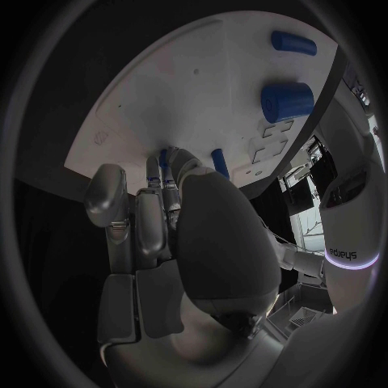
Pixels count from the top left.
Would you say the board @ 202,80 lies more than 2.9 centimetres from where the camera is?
yes

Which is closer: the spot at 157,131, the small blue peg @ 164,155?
spot at 157,131

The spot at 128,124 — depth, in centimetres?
7.6

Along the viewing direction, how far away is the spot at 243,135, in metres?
0.141

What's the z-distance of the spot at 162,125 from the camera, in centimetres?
8.9

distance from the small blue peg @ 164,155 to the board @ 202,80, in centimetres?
7.2

